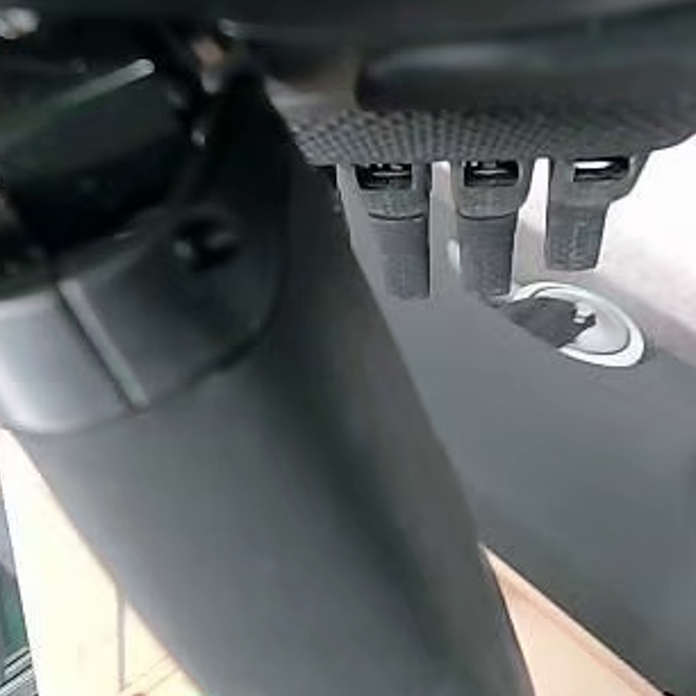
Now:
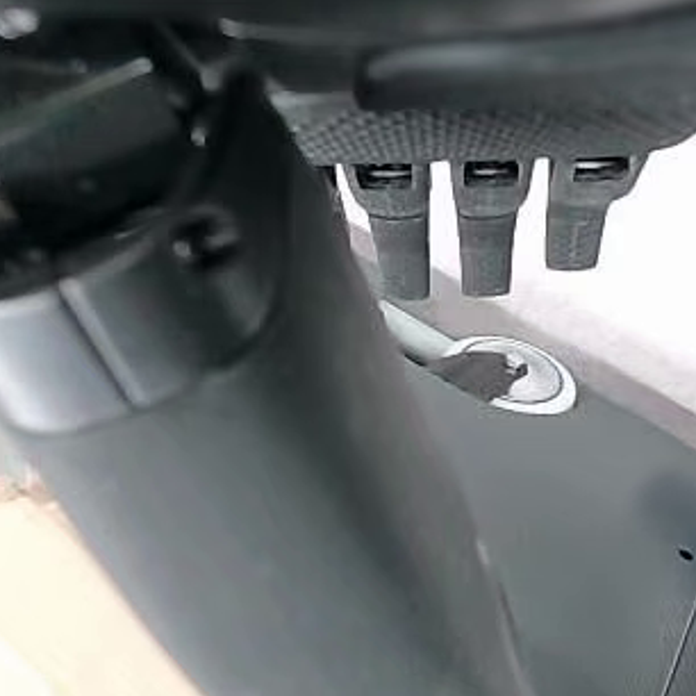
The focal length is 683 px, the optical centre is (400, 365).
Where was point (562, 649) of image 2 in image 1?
[629, 595]
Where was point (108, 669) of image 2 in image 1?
hidden
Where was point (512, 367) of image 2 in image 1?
[582, 316]
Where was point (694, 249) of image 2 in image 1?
out of view
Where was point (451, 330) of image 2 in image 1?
[518, 275]
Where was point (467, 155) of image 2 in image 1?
on the gripper
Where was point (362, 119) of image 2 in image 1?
on the gripper
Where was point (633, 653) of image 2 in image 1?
out of view
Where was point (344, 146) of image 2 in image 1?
on the gripper
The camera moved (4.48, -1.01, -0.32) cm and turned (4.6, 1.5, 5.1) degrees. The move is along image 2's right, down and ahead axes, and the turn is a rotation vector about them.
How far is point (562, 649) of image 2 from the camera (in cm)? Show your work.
Match in image 1: (629, 595)
Lens distortion: small
Corrected for the turn = (629, 595) rotated by (-4.6, -1.5, -5.1) degrees = (638, 634)
Disparity in x = 638 - 562 = 76 px
Pixels from centre = 638 - 400 = 238 px
Depth = (focal length × move right - pixels from centre × move ahead) / disparity = (683 × 4.48 - 238 × (-0.32)) / 76 = (3059.84 - (-76.16)) / 76 = 3136 / 76 = 41.3 cm
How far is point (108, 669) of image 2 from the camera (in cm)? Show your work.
Match in image 1: hidden, so can't triangulate
Depth by eye ≈ 34.4 cm
